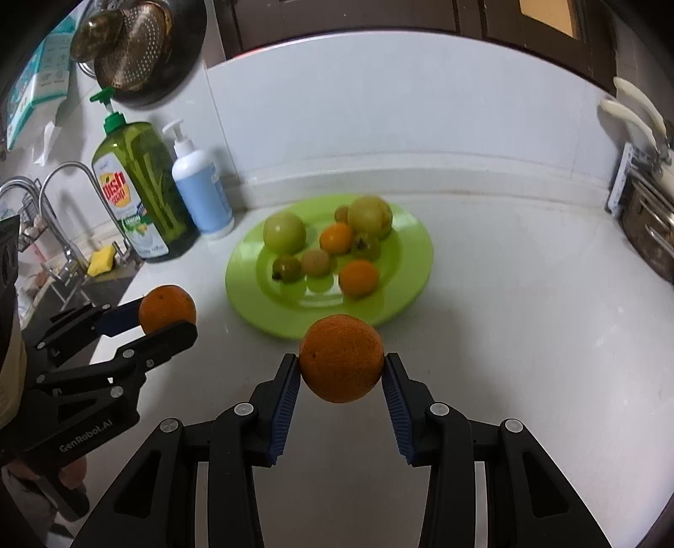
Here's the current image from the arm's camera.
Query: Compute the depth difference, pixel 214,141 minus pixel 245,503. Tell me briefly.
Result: Estimated 27.9 centimeters.
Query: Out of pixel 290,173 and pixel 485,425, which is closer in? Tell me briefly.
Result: That's pixel 485,425.
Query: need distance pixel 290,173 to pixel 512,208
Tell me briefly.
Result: It's about 34.4 centimeters.
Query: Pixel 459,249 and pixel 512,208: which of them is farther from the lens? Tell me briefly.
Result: Looks like pixel 512,208.
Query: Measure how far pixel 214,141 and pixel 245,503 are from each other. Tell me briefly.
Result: Somewhere around 42.8 centimeters.
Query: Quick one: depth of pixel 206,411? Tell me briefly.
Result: Roughly 18.0 centimeters from the viewpoint.
